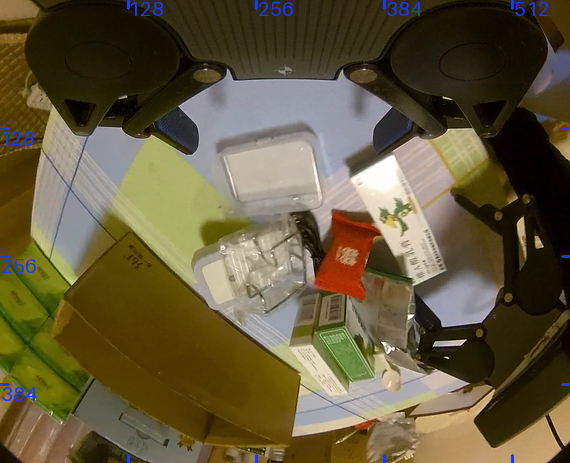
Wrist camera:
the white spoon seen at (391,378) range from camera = 33 centimeters
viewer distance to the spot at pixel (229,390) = 26 centimeters
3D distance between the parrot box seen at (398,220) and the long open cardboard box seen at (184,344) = 25 centimeters
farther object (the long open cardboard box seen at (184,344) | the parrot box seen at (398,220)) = the long open cardboard box
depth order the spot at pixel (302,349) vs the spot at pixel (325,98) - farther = the spot at pixel (302,349)
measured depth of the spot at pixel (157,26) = 4 centimeters
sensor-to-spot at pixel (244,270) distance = 24 centimeters
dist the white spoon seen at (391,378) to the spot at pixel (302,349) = 22 centimeters
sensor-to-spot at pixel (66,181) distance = 27 centimeters
